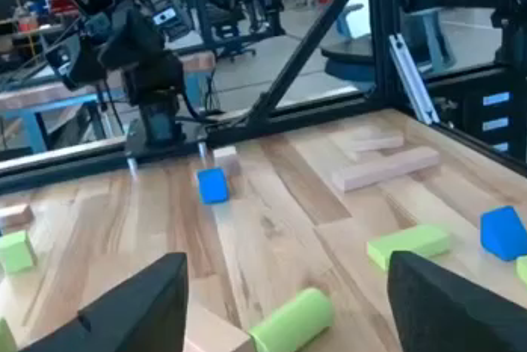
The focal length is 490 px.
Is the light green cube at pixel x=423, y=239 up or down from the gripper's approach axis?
down
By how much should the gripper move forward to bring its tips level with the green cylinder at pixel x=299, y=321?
approx. 17.9 centimeters
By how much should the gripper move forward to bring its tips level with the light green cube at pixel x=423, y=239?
approx. 26.8 centimeters
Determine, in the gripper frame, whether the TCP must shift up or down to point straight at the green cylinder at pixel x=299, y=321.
down
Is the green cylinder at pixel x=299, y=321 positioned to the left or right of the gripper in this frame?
right
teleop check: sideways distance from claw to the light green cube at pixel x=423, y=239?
right 13.1 centimeters
